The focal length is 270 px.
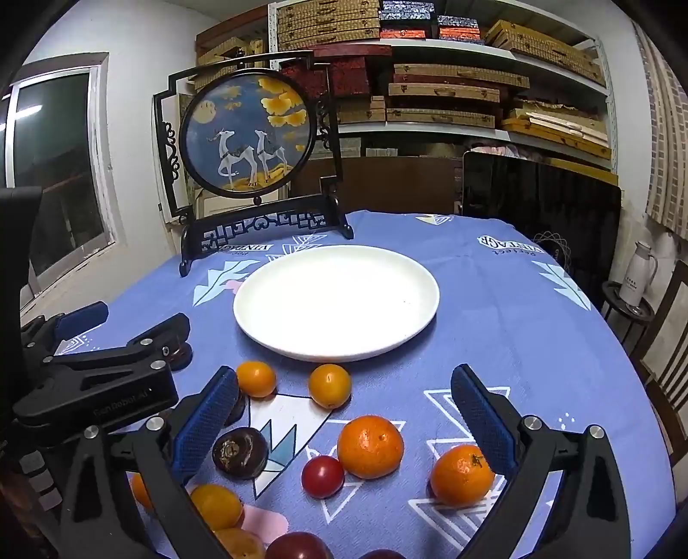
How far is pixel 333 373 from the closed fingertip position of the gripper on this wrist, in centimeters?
8.8

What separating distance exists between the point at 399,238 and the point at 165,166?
54.6 centimetres

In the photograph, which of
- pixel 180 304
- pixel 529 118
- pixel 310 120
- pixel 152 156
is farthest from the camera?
pixel 152 156

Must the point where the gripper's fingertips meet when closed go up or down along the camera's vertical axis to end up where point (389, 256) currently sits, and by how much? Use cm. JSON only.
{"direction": "up", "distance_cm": 9.4}

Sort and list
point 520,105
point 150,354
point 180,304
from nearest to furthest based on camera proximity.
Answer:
point 150,354 < point 180,304 < point 520,105

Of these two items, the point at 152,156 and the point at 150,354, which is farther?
the point at 152,156

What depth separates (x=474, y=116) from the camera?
0.924 meters

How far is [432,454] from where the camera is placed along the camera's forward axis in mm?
167

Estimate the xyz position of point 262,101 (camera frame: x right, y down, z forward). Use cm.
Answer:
(-17.9, -41.0, 43.8)

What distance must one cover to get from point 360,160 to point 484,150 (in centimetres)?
61.8

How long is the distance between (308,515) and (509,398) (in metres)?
0.196

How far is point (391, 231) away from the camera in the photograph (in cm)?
59.0

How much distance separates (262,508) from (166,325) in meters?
0.141

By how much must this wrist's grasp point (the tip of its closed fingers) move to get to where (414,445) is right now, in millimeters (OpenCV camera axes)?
(52, 82, 47)

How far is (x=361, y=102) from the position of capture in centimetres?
101.8

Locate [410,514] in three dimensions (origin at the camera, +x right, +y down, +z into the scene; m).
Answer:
(0.044, 0.149, 0.127)

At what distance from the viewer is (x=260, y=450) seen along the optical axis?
16.5 centimetres

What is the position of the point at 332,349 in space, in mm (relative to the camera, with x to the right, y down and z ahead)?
(-14, 59, 275)

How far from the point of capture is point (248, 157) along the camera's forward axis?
1.615 feet

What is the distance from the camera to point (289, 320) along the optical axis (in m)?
0.322

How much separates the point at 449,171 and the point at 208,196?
1.330 meters

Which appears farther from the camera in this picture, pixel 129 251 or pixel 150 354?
pixel 129 251

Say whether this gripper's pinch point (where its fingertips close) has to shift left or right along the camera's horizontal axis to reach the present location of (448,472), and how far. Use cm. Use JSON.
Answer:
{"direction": "right", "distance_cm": 6.3}

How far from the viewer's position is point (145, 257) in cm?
115.0

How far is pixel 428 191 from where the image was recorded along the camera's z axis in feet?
3.767

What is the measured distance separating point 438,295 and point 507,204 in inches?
40.12

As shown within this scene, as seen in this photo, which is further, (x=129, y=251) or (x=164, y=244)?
(x=164, y=244)
